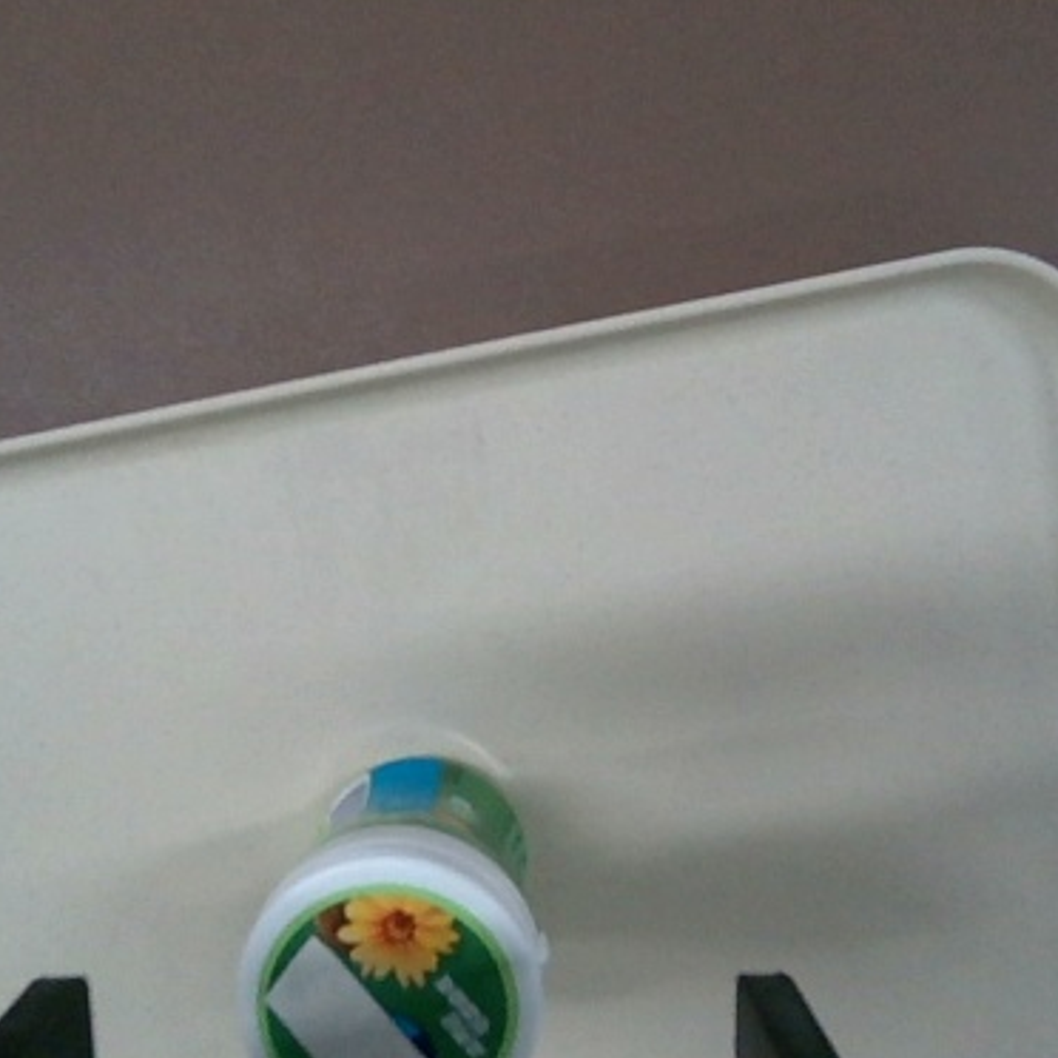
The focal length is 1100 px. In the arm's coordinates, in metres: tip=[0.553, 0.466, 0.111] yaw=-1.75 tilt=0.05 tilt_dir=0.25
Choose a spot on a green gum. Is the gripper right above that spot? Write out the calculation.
Green gum: at (393, 991)
Spot straight below the gripper: (438, 895)
Offset right in the picture: about -0.008 m
Offset up in the picture: about -0.018 m
Picture right, in the arm's axes = (cos(yaw), sin(yaw)) = (cos(-1.75), sin(-1.75)) = (-0.178, -0.984)
Picture up, in the arm's axes = (-sin(yaw), cos(yaw)) = (0.984, -0.178)
Move = offset right * picture right + offset up * picture up = -0.008 * (-0.178, -0.984) + (-0.018) * (0.984, -0.178) = (-0.016, 0.011) m
Goal = tip + move = (0.553, 0.466) + (-0.016, 0.011) = (0.537, 0.477) m
Length of the move = sqrt((-0.016)^2 + 0.011^2) = 0.019 m
Lined up (within 0.02 m)? 0.019 < 0.02, so yes
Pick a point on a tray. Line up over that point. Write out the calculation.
Tray: at (843, 635)
Spot straight below the gripper: (438, 895)
Offset right in the picture: about 0.094 m
Offset up in the picture: about 0.035 m
Picture right, in the arm's axes = (cos(yaw), sin(yaw)) = (cos(-1.75), sin(-1.75)) = (-0.178, -0.984)
Picture up, in the arm's axes = (-sin(yaw), cos(yaw)) = (0.984, -0.178)
Move = offset right * picture right + offset up * picture up = 0.094 * (-0.178, -0.984) + 0.035 * (0.984, -0.178) = (0.018, -0.099) m
Goal = tip + move = (0.553, 0.466) + (0.018, -0.099) = (0.571, 0.367) m
Length of the move = sqrt(0.018^2 + (-0.099)^2) = 0.101 m
Lined up to begin with (within 0.02 m)? 0.101 >= 0.02, so no
